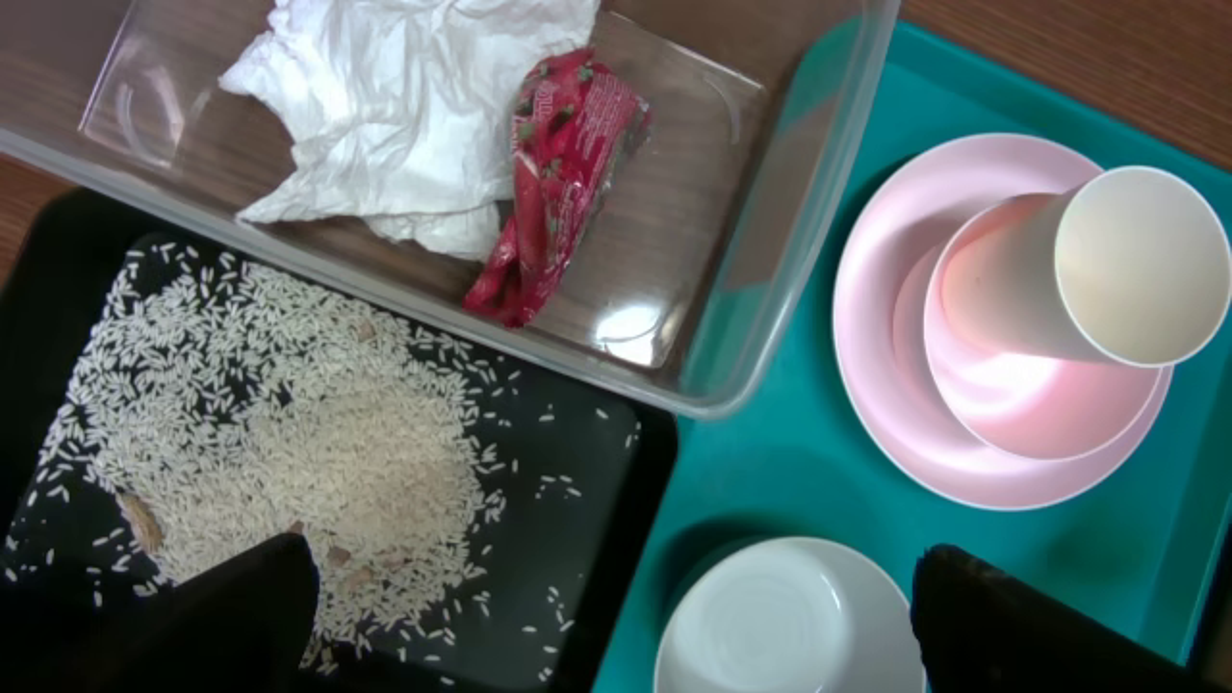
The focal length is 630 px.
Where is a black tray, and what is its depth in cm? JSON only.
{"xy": [566, 541], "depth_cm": 30.0}
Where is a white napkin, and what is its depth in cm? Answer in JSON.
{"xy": [387, 76], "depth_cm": 26.0}
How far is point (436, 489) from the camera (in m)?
0.292
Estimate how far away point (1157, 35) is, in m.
0.353
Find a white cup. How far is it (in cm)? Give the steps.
Pixel: (1092, 282)
Edges: (1078, 358), (1099, 176)
Apparent size = √((1099 - 1078)² + (358 - 176)²) = 183 px
True size ≈ 7.0 cm
Depth = focal length × true size / apparent size = 630 × 7.0 / 183 = 24.1 cm
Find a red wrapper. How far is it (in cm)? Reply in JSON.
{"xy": [580, 112], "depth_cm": 26.1}
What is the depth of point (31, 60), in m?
0.275
